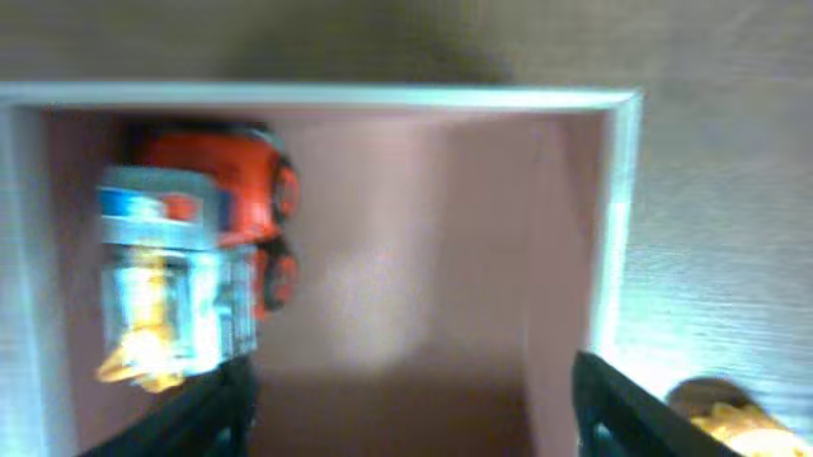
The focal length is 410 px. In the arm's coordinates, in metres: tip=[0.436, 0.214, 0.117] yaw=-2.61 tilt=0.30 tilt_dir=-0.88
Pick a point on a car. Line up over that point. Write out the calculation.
Car: at (244, 184)
Going straight down, the gripper lands at: (415, 262)
Offset right in the image ≈ -0.074 m
Offset up in the image ≈ 0.042 m
Image right, in the arm's axes = (cos(yaw), sin(yaw)) = (cos(-2.61), sin(-2.61)) = (-0.862, -0.507)
Image up, in the arm's axes = (-sin(yaw), cos(yaw)) = (0.507, -0.862)
Move = offset right * image right + offset up * image up = -0.074 * (-0.862, -0.507) + 0.042 * (0.507, -0.862) = (0.085, 0.001) m
New position = tip + move = (0.436, 0.214) + (0.085, 0.001) = (0.521, 0.215) m
Length of the move = sqrt(0.085^2 + 0.001^2) = 0.085 m
Lined up before moving (within 0.02 m)? 0.085 >= 0.02, so no
